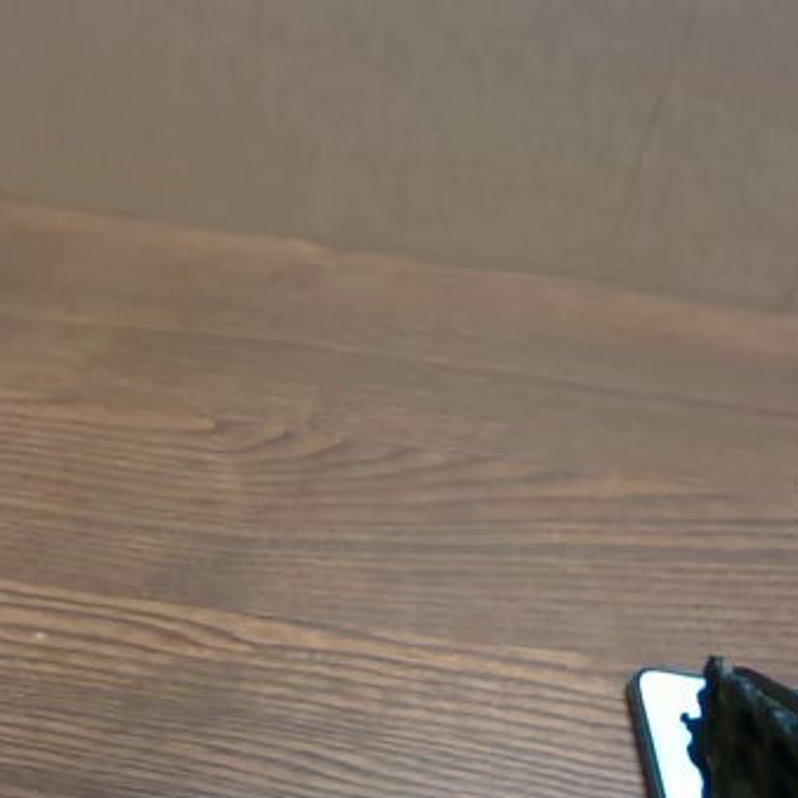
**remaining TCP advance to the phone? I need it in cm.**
13.6 centimeters

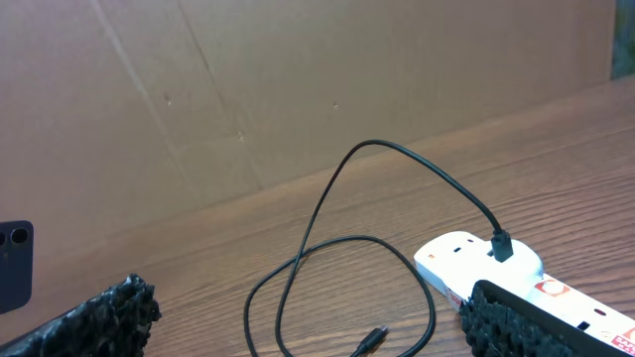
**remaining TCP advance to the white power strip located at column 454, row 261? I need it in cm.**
16.0 centimeters

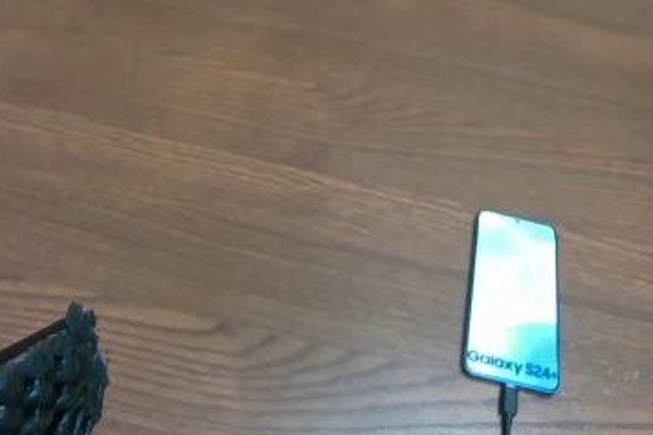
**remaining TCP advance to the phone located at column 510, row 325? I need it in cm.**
29.2 centimeters

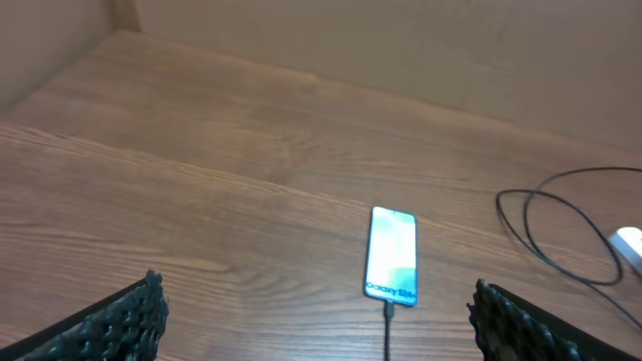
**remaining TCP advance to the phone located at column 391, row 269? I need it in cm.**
30.0 centimeters

